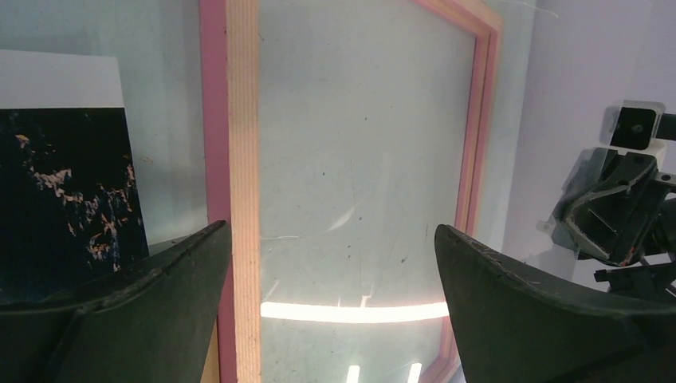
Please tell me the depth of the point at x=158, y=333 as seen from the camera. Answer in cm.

8.4

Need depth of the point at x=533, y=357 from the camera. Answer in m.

0.074

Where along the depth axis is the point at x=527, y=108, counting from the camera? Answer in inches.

23.6

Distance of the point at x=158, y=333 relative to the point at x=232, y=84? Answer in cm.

10.2

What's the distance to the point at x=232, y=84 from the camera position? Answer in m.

0.145

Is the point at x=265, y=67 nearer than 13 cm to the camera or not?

No

